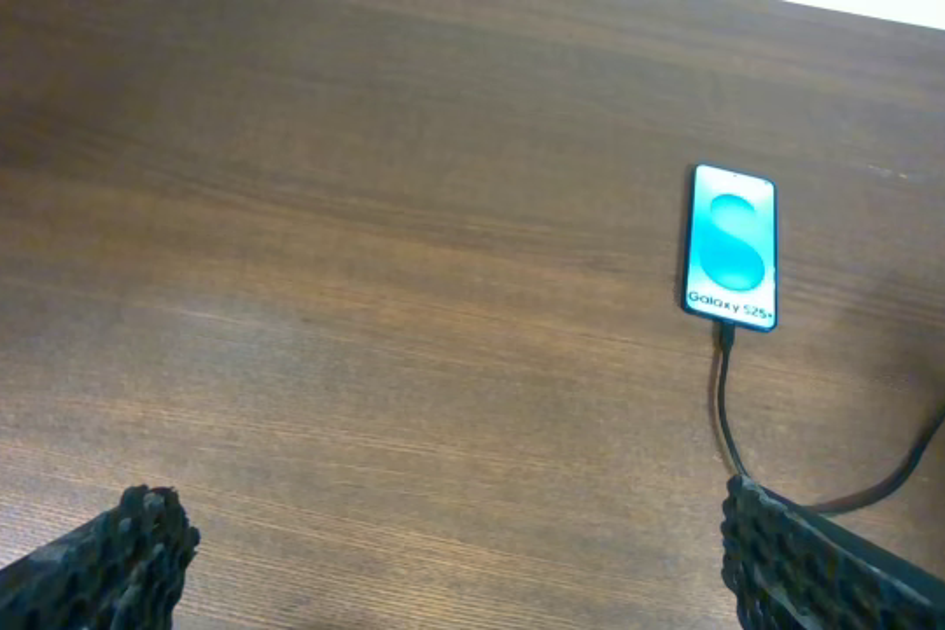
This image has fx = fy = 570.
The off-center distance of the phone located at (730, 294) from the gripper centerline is 22 cm to the right.
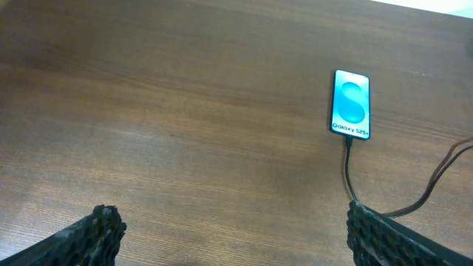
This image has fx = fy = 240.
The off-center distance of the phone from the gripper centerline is 22 cm to the right.
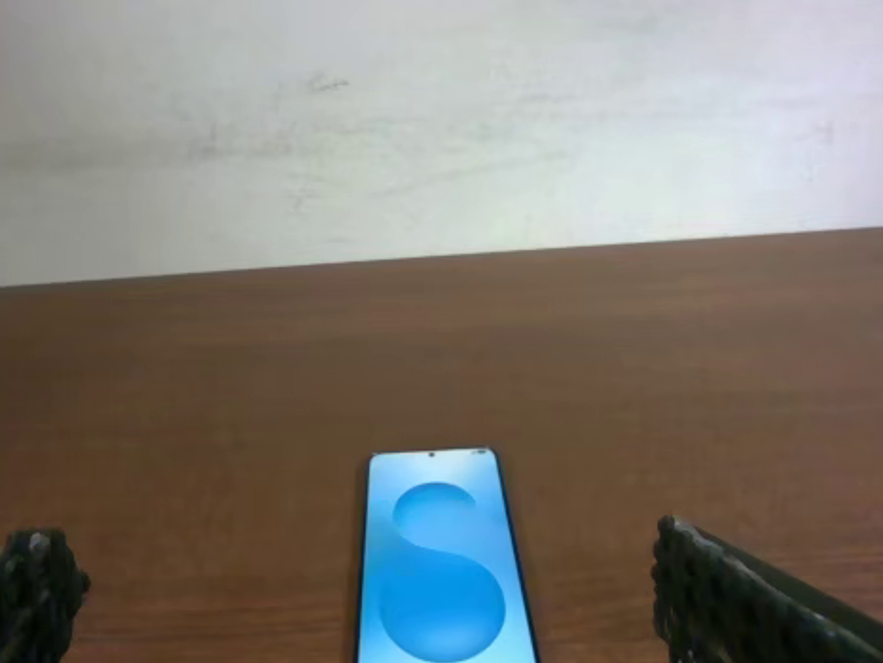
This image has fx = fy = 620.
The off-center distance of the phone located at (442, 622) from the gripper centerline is 3 cm to the right.
